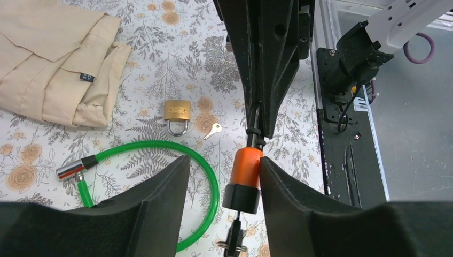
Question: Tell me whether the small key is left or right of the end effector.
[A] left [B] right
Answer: A

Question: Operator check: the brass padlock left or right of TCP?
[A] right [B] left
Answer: B

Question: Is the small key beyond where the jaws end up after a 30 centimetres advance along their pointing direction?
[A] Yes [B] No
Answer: B

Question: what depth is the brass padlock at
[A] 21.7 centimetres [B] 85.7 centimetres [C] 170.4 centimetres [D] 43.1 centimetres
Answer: D

